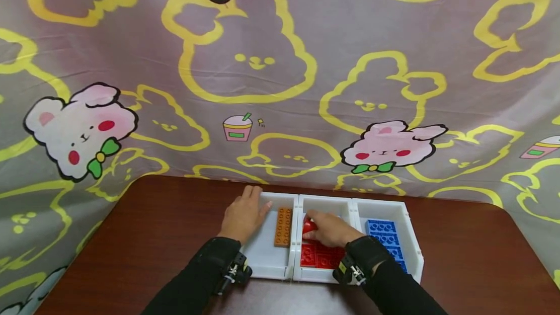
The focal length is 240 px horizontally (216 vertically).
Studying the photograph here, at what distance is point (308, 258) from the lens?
507mm

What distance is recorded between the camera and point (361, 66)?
1.141ft

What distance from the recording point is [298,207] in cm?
52.7

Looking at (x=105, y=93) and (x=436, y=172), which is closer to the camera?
(x=105, y=93)

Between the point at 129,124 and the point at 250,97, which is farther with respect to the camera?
the point at 129,124

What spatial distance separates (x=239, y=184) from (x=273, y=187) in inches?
3.81

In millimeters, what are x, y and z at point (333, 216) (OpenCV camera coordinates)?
(108, 130, 479)

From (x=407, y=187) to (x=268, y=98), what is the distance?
43.9cm

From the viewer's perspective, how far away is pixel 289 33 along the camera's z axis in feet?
1.005

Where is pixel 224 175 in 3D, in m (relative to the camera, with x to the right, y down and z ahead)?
(-0.149, 0.051, 0.657)

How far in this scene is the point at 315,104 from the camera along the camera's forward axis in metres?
0.407

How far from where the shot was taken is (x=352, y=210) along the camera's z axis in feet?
1.718

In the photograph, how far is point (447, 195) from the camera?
62.3 centimetres

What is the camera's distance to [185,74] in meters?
0.366

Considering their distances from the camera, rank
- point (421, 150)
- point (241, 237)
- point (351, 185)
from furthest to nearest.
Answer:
point (351, 185) → point (421, 150) → point (241, 237)

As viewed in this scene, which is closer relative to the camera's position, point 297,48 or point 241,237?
point 297,48

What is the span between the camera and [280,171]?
601mm

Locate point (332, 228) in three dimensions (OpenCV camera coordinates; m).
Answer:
(0.100, 0.147, 0.453)

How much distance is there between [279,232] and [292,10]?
1.515 feet

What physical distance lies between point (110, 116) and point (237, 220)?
340 millimetres

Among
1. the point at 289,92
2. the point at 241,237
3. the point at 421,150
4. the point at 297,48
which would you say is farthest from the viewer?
the point at 421,150

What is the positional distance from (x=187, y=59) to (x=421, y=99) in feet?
1.228

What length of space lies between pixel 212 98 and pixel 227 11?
0.483 ft
